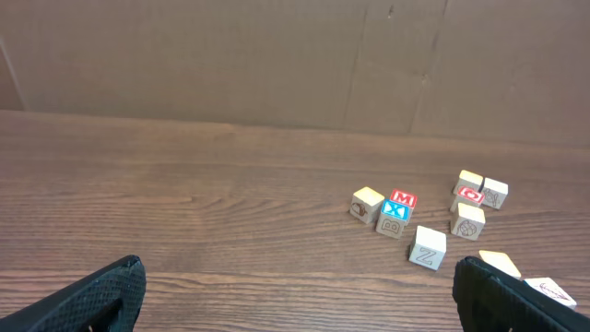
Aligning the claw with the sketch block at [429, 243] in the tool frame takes 14 centimeters to the right and 14 centimeters down.
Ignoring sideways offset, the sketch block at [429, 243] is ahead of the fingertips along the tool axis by 18 centimeters.
